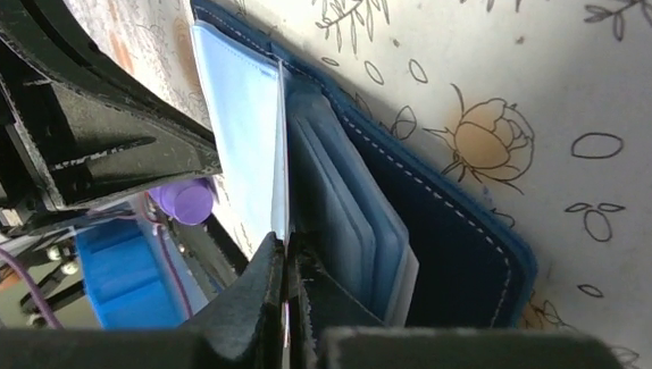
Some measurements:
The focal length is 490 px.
Farther one, point (306, 256) or point (295, 105)?
point (295, 105)
Farther one, point (377, 6) or point (32, 38)?
point (32, 38)
Farther one, point (143, 304) or point (375, 250)?
point (143, 304)
Could you work out the distance between point (295, 105) and point (306, 256)? Answer in inches. No need to be exact. Leave out the unit.
2
Please report the distance between the lens and point (2, 317). Answer in inches. No need to be exact. Leave out the unit.
34
